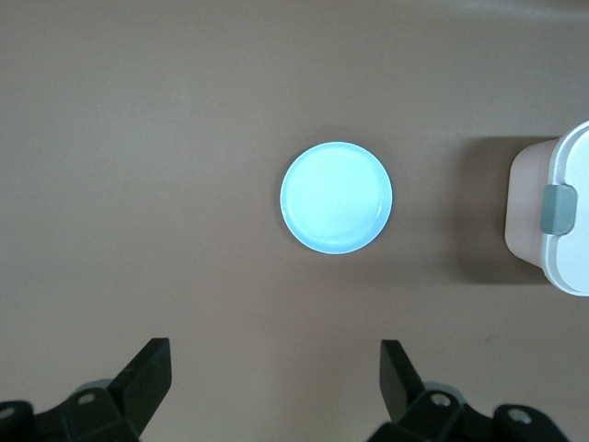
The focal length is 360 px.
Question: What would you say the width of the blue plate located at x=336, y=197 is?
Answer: 187 mm

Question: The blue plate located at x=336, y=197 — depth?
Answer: 606 mm

